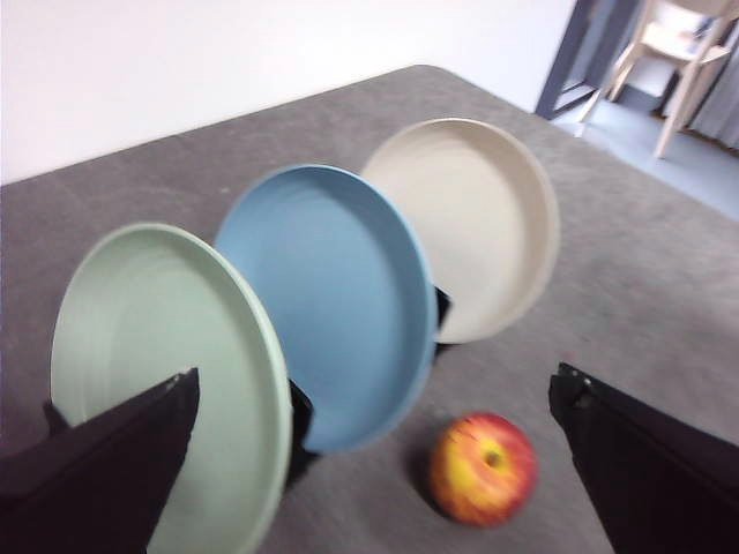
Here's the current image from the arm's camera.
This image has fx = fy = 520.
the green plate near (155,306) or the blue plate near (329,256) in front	green plate
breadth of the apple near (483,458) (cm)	7.7
